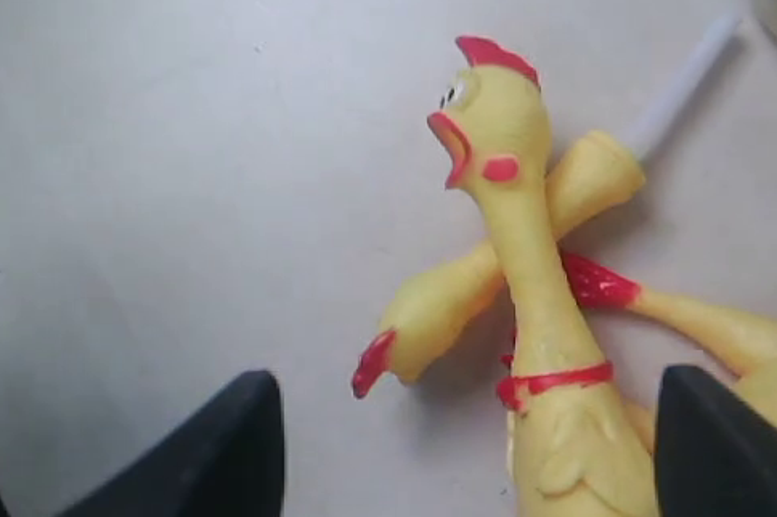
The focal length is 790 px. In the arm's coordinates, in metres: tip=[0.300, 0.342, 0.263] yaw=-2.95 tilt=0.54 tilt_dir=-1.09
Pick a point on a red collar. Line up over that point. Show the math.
Red collar: pixel (512, 387)
Going straight down, the gripper lands at: (548, 378)
Gap right in the image ≈ -0.015 m
Gap up in the image ≈ -0.004 m
Image right, in the arm's axes = (cos(yaw), sin(yaw)) = (cos(-2.95), sin(-2.95)) = (-0.982, -0.190)
Image up, in the arm's axes = (-sin(yaw), cos(yaw)) = (0.190, -0.982)
Move = gap right × image right + gap up × image up = -0.015 × (-0.982, -0.190) + (-0.004) × (0.190, -0.982) = (0.014, 0.007) m
New position = tip + move = (0.300, 0.342) + (0.014, 0.007) = (0.314, 0.349) m
Distance to move = √(0.014² + 0.007²) = 0.016 m
Already lined up (within 0.02 m)? 0.016 < 0.02, so yes
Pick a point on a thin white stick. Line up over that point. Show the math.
Thin white stick: pixel (644, 135)
Going straight down, the gripper lands at: (548, 378)
Gap right in the image ≈ 0.046 m
Gap up in the image ≈ 0.120 m
Image right, in the arm's axes = (cos(yaw), sin(yaw)) = (cos(-2.95), sin(-2.95)) = (-0.982, -0.190)
Image up, in the arm's axes = (-sin(yaw), cos(yaw)) = (0.190, -0.982)
Move = gap right × image right + gap up × image up = 0.046 × (-0.982, -0.190) + 0.120 × (0.190, -0.982) = (-0.022, -0.127) m
New position = tip + move = (0.300, 0.342) + (-0.022, -0.127) = (0.278, 0.215) m
Distance to move = √((-0.022)² + (-0.127)²) = 0.129 m
Already lined up (within 0.02 m)? 0.129 ≥ 0.02, so no
